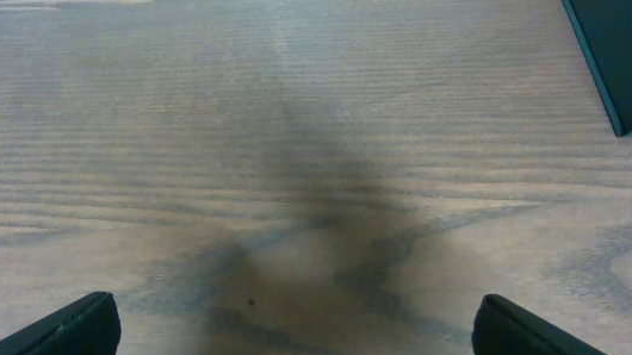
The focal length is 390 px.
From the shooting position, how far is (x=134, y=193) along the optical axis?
0.709 feet

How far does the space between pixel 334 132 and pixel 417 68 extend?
7.3 cm

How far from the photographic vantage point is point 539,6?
0.908 ft

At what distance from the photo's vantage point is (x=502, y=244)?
0.665 feet

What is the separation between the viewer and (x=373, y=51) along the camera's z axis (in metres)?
0.26

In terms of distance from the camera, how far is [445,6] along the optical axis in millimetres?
278

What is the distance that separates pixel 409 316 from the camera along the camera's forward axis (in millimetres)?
188

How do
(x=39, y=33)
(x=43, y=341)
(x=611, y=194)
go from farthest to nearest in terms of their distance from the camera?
(x=39, y=33) → (x=611, y=194) → (x=43, y=341)

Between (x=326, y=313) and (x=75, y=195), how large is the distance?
157 mm

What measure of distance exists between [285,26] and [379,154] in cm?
11.8

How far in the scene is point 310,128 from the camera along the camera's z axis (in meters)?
0.23

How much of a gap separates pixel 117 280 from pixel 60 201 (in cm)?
6.3

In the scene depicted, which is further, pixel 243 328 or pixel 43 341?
pixel 243 328

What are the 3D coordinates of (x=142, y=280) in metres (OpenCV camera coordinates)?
(-0.090, 0.053, 0.195)

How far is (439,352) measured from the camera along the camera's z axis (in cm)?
18.1

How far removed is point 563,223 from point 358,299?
0.12 meters

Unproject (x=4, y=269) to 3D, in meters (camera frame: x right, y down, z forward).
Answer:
(-0.168, 0.050, 0.197)

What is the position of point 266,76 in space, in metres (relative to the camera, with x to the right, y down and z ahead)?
(-0.033, -0.066, 0.252)

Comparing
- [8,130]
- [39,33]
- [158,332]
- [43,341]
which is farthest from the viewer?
[39,33]

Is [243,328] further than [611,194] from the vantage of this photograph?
No

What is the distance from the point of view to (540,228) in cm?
20.6

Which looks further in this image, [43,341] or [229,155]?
[229,155]
